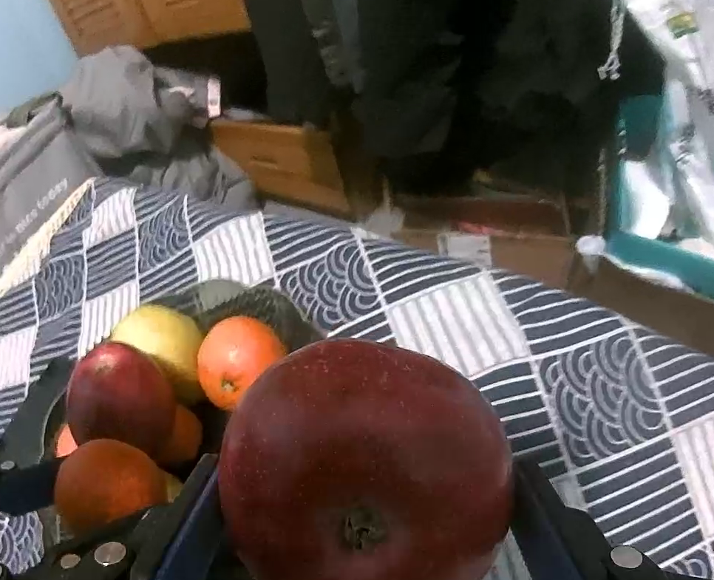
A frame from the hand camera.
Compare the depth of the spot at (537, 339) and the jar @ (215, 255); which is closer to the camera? I can't tell, because I don't see any jar.
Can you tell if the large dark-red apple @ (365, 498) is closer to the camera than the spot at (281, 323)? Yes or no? yes
